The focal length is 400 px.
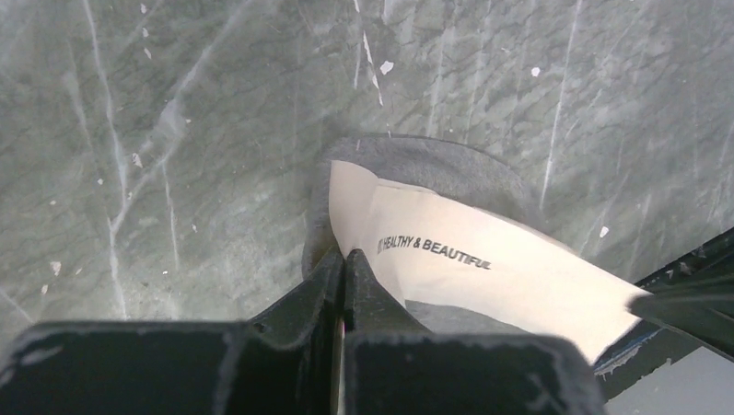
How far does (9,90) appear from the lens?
17.3 cm

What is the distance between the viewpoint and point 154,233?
210 millimetres

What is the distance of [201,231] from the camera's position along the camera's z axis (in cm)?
21.9

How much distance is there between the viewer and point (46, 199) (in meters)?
0.188

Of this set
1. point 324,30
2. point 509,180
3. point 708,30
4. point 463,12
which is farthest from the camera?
point 708,30

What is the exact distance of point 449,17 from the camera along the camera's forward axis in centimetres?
24.1

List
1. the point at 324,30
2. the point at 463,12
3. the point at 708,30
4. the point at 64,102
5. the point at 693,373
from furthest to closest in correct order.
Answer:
the point at 693,373 > the point at 708,30 > the point at 463,12 > the point at 324,30 > the point at 64,102

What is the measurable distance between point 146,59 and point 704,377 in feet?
2.119

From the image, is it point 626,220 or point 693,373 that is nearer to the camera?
point 626,220

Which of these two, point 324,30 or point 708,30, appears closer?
point 324,30

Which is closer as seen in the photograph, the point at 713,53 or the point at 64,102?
the point at 64,102

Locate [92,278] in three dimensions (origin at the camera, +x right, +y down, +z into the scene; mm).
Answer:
(-144, 37, 205)

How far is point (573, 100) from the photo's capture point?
29.3cm

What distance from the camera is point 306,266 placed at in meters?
0.248

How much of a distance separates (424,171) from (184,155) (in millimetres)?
141

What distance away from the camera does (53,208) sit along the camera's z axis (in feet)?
0.626

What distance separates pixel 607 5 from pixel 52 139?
0.353 meters

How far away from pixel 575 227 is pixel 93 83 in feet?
1.121

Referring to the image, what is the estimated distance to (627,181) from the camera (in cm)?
33.8

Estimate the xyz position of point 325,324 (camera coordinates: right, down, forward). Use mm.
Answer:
(-9, 25, 83)

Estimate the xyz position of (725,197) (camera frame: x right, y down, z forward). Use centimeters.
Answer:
(35.9, -1.0, 39.7)

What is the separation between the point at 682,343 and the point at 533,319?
267 millimetres

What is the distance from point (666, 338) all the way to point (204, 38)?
1.655ft
